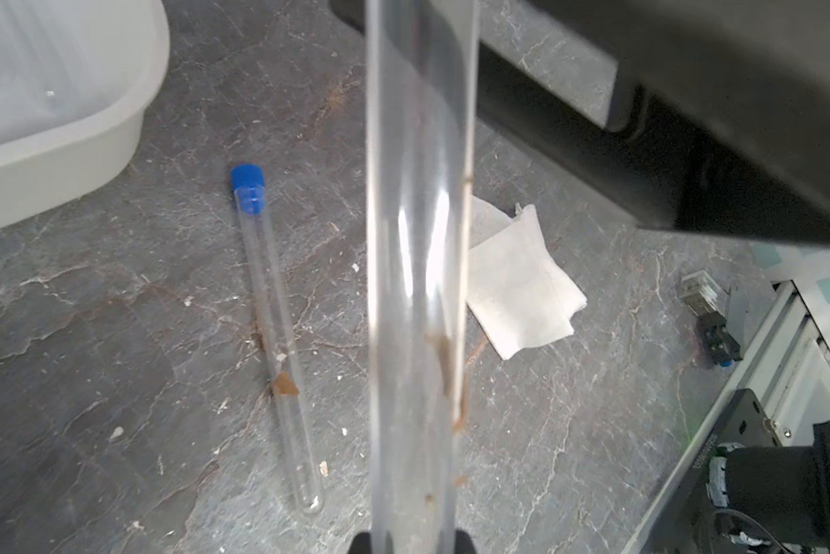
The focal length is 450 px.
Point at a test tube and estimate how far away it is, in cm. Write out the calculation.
Location: (245, 176)
Edge pixels: (243, 164), (311, 513)
Apparent size = sqrt((311 - 243)^2 + (513 - 164)^2) = 356 px
Physical size ≈ 16.1 cm
Distance from the camera = focal length * physical size / apparent size = 450 * 16.1 / 356 = 20.4 cm
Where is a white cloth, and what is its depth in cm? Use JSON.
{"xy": [523, 296], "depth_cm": 29.2}
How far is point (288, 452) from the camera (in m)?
0.209
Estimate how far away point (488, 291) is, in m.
0.287
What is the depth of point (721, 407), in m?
0.396
